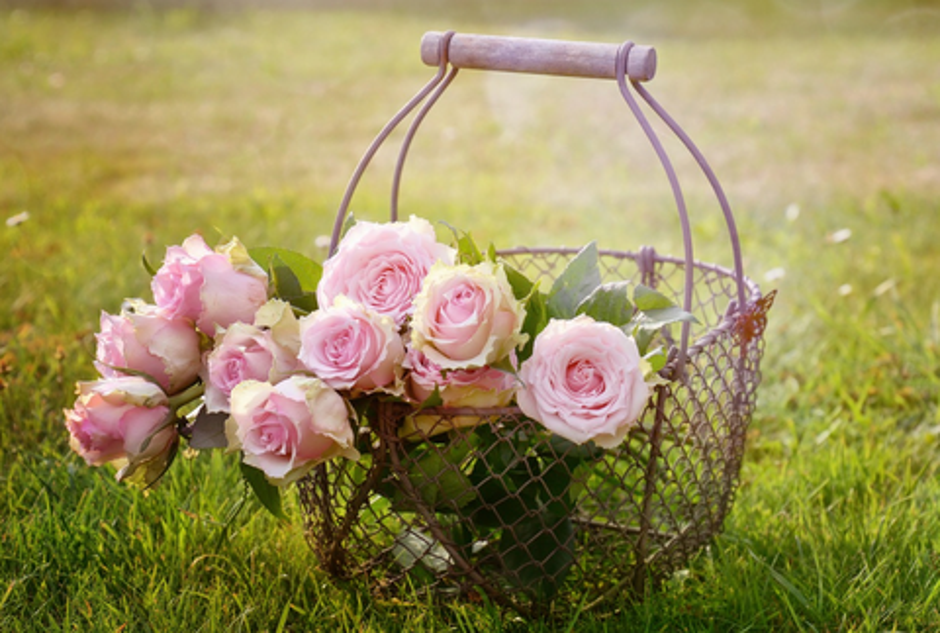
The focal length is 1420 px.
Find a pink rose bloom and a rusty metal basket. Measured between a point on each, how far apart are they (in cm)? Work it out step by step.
Pink rose bloom: pixel (382, 265), depth ~ 72.8 cm
Rusty metal basket: pixel (508, 457), depth ~ 75.0 cm
Difference across the image ~ 12.0 cm
Depth difference = 75.0 - 72.8 = 2.2 cm
Total distance = sqrt(difference across the image**2 + depth difference**2) = sqrt(12.0**2 + 2.2**2) = 12.2 cm
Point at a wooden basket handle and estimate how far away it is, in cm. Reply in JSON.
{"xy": [539, 55], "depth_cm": 78.3}
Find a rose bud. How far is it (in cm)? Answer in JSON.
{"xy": [210, 285], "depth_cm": 72.8}
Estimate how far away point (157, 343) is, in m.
0.723
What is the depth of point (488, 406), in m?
0.717
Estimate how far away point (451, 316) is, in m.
0.687
